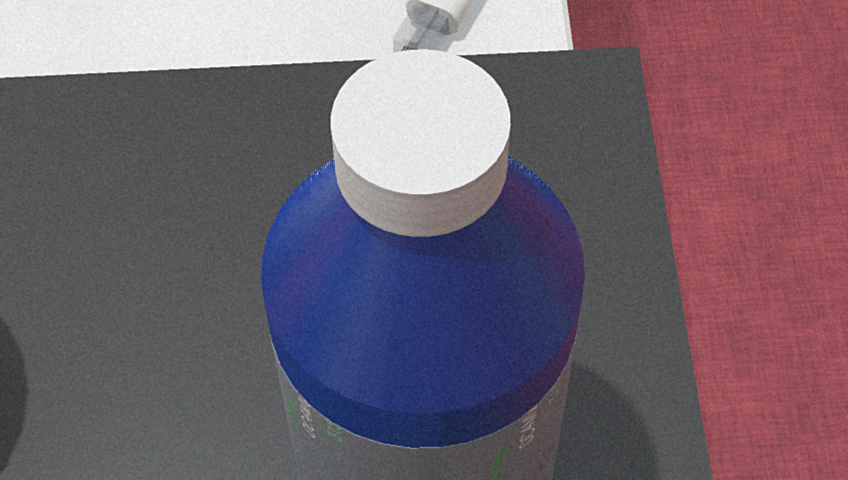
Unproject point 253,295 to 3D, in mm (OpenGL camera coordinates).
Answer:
(-47, -15, -408)

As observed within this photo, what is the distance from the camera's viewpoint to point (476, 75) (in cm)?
25.1

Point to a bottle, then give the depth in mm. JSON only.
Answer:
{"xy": [423, 287], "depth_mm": 257}

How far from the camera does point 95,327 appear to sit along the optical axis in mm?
403

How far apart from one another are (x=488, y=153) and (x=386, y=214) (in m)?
0.020

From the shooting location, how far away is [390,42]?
1.505 feet

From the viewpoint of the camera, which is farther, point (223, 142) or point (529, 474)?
point (223, 142)

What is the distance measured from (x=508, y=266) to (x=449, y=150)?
3.0cm

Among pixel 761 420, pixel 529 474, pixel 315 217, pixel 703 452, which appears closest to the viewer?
pixel 315 217

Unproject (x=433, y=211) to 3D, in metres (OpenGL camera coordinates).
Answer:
(0.002, 0.005, -0.243)

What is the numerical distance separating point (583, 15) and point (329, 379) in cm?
101.6

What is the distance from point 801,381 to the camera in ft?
3.502

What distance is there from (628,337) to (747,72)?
33.89 inches

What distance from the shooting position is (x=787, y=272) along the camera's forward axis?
3.662ft

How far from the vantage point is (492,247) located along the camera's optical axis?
0.259 metres

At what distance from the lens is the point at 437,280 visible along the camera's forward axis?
25.7 centimetres

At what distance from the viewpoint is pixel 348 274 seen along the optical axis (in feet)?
0.857

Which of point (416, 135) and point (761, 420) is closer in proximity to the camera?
point (416, 135)
